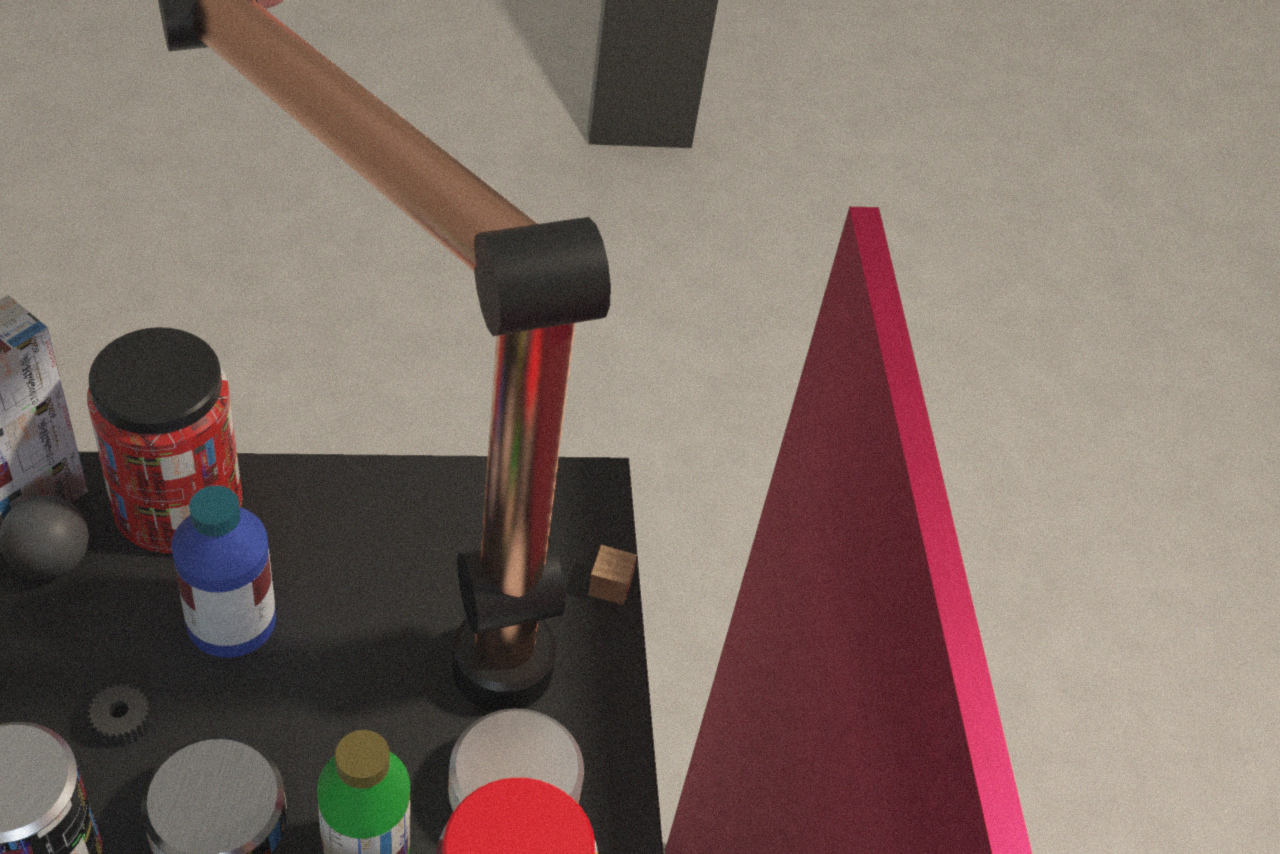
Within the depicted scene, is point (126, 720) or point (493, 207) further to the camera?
point (126, 720)

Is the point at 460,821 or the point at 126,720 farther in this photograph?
the point at 126,720

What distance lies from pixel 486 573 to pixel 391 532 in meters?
0.194

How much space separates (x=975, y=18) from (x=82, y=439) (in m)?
1.689

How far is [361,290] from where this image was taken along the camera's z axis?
7.552 feet

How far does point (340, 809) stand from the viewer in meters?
0.930

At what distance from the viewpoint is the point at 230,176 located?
2.416m

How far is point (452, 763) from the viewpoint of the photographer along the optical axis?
1029mm

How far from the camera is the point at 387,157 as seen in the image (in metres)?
0.866

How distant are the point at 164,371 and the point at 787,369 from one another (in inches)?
52.92

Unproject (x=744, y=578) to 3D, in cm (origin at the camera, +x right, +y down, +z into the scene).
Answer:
(8.9, 12.9, 139.6)

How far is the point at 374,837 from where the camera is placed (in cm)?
94.4

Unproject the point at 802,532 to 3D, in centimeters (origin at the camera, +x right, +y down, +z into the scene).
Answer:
(11.8, 7.7, 118.7)

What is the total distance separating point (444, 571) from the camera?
1.158 m

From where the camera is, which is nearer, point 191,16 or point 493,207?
point 493,207

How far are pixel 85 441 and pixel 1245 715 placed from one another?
149.4cm

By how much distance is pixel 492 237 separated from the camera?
79.2 centimetres
